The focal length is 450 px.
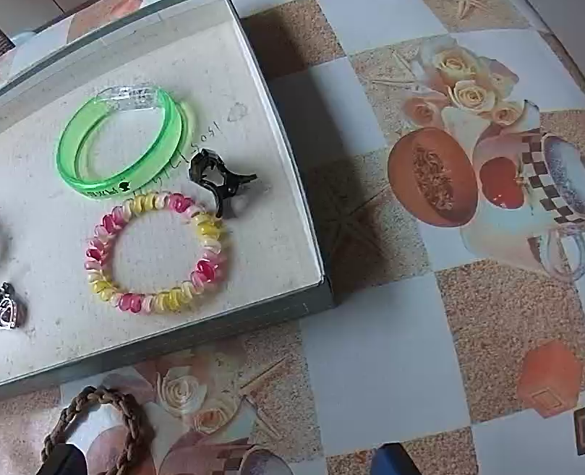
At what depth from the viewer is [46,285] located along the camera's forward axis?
0.218m

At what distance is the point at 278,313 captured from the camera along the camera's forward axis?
17.4cm

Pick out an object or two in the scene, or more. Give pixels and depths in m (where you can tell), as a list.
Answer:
- braided brown band (101,420)
- shallow tray (311,218)
- green bangle (123,138)
- round table (528,312): 0.172 m
- pink-yellow bracelet (160,261)

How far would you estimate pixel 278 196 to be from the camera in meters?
0.213

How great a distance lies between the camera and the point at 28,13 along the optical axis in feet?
3.798

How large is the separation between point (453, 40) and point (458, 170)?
3.62 inches

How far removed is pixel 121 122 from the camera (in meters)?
0.254

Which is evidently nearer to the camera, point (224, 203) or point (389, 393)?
point (389, 393)

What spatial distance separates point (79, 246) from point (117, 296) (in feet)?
0.155

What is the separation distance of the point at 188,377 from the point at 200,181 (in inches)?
3.59

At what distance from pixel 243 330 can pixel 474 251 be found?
107mm

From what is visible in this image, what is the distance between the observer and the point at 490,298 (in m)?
0.178

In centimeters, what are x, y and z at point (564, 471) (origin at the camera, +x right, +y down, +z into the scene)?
(11.9, 8.7, 14.2)

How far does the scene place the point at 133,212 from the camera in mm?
219

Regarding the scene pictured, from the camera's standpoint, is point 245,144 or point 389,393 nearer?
point 389,393

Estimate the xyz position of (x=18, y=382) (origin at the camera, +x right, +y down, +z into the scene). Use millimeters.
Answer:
(-126, 62, 169)

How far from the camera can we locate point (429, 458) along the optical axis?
6.20 inches

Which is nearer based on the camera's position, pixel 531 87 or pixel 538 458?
pixel 538 458
